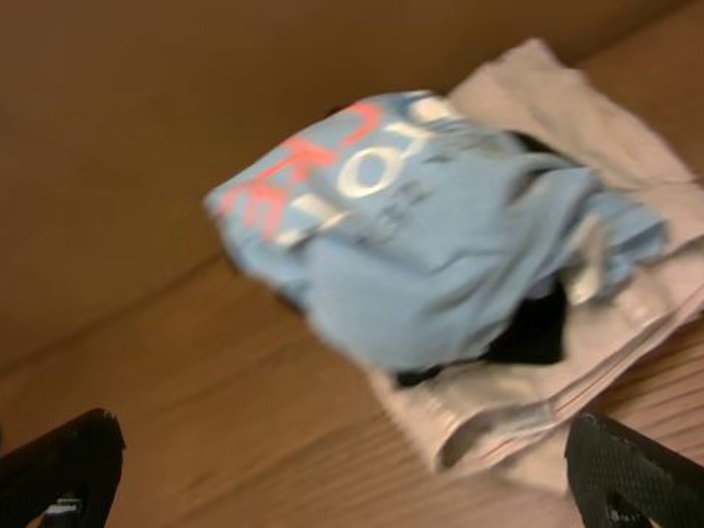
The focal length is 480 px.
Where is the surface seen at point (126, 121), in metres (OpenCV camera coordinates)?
(-0.186, -0.118, 0.388)

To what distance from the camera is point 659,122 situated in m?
0.40

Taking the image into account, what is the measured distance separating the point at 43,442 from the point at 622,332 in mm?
284

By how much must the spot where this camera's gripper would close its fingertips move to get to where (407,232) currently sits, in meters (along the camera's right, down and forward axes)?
(0.031, -0.051, 0.160)

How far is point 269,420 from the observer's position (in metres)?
0.47

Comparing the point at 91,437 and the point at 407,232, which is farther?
the point at 407,232

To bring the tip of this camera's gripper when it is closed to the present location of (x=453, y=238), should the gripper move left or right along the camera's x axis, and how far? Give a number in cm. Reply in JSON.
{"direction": "right", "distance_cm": 5.5}

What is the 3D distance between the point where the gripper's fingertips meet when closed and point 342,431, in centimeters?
35.4

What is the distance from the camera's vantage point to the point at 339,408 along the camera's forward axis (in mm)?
440

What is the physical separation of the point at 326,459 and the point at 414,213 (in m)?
0.27

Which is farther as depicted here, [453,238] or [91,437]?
[453,238]

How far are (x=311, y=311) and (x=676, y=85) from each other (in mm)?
375

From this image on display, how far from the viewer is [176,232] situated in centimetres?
53.1

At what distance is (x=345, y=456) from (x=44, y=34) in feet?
1.30

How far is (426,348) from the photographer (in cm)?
25.4

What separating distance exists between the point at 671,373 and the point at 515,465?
0.13 metres

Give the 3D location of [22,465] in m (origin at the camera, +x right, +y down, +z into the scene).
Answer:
(-0.048, 0.029, 0.067)

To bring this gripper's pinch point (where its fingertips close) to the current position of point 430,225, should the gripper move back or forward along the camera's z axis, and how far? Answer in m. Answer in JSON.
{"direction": "forward", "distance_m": 0.159}

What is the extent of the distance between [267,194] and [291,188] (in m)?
0.02

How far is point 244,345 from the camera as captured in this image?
52.6 cm

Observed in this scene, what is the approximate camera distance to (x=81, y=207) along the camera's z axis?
45.5cm

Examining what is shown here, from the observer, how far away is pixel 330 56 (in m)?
0.39

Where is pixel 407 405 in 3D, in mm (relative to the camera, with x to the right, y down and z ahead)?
(35, 90, 302)

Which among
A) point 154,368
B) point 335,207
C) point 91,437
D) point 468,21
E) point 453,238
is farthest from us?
point 154,368

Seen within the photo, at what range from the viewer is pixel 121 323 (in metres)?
0.65

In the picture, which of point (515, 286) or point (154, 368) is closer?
point (515, 286)

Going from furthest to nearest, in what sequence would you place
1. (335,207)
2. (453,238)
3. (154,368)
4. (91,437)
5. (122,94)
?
(154,368)
(122,94)
(335,207)
(453,238)
(91,437)
